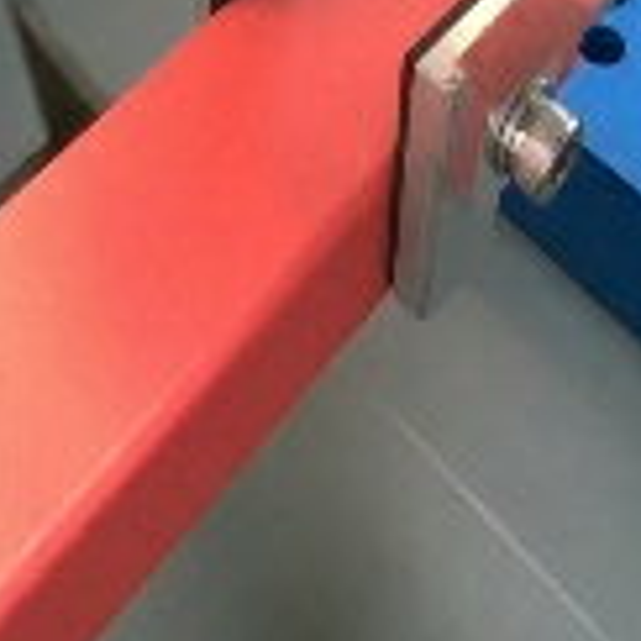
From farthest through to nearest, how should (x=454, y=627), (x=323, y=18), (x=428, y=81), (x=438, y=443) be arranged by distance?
(x=438, y=443) > (x=454, y=627) > (x=323, y=18) > (x=428, y=81)

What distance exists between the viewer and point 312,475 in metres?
0.294

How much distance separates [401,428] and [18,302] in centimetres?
19.6

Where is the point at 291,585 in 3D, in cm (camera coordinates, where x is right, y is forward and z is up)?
(-1.0, 27.6, -6.7)

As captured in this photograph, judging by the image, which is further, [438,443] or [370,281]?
[438,443]

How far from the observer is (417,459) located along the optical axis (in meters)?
0.296

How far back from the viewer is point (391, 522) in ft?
0.937

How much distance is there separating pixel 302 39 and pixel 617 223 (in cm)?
19.0

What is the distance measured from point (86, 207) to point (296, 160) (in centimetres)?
3.4

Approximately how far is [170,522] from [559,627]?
17.9cm

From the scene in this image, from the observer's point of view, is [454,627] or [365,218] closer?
[365,218]

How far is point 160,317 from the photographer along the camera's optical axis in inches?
4.81

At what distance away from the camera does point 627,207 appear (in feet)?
0.954

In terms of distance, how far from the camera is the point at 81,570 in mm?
116

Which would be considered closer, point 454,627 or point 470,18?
point 470,18

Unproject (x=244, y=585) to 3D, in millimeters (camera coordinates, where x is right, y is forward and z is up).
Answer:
(-26, 276, -67)

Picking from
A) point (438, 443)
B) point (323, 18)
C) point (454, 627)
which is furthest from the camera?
point (438, 443)

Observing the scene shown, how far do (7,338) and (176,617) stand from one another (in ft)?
0.548

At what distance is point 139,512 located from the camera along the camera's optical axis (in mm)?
121

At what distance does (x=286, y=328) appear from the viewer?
0.131 m

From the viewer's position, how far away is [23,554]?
108mm

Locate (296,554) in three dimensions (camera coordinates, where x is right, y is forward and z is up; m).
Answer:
(-0.008, 0.281, -0.060)

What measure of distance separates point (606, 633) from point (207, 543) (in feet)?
0.441
